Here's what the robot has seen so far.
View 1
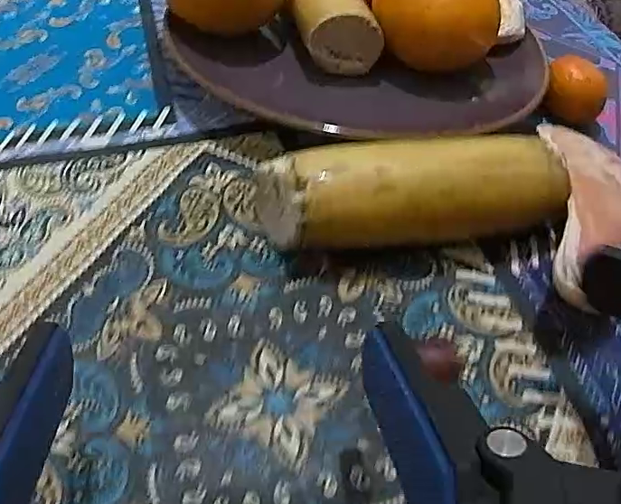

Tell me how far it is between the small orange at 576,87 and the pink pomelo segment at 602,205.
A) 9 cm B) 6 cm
A
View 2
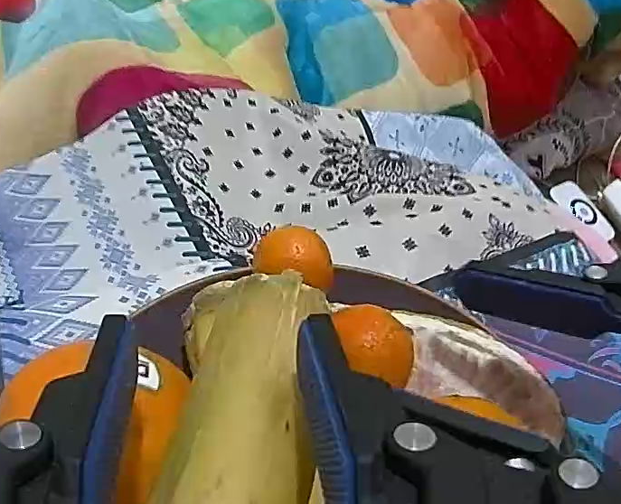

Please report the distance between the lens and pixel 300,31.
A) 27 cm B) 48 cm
B
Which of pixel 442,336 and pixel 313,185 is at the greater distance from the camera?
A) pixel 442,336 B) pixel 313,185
B
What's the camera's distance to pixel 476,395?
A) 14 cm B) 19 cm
B
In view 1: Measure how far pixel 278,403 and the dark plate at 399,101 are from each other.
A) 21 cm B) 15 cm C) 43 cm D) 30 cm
B
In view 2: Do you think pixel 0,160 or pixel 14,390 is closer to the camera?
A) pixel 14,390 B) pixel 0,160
A
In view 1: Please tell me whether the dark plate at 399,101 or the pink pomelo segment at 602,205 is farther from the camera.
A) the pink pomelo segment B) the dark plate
B
